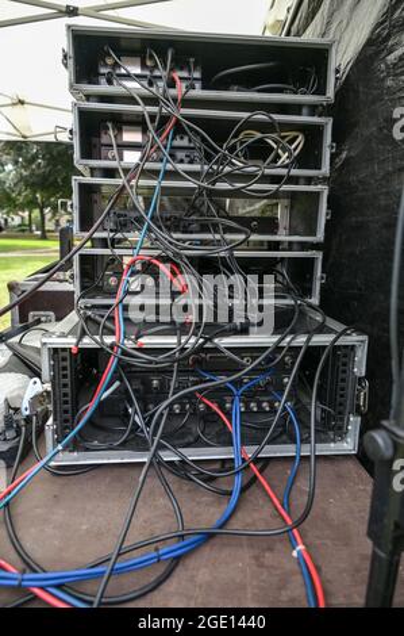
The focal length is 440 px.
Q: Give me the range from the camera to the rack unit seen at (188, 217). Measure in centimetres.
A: 85.7 cm.
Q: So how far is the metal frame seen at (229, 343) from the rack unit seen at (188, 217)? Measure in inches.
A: 11.5 in.
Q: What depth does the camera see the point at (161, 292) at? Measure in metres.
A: 0.871 m.
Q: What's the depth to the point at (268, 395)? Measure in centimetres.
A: 79.8 cm.
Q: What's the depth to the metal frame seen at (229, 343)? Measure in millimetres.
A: 705 mm.
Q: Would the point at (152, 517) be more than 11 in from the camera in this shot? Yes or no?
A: Yes.
